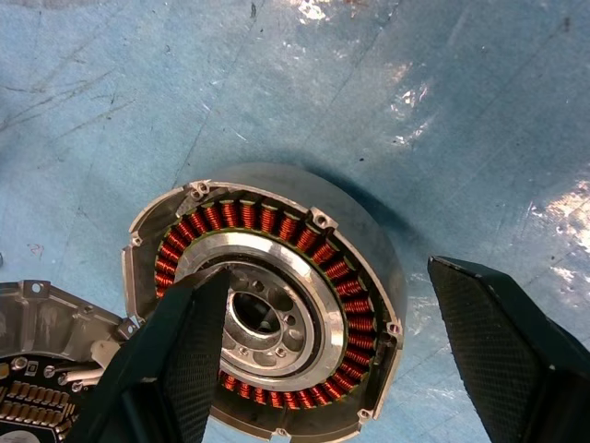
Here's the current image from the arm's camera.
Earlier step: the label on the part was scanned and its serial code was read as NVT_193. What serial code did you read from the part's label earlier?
NVT_193

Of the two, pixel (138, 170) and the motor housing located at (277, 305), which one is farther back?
Pixel (138, 170).

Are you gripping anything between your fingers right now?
No, my fingers are open and nothing appears to be gripped between them.

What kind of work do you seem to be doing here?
I seem to be assembling or taking apart an electric motor unit.

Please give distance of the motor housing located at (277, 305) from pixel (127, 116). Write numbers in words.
Ninety-four millimetres.

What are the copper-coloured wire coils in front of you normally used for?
They carry electric current to create a magnetic field.

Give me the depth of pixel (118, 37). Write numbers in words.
One hundred twenty-six millimetres.

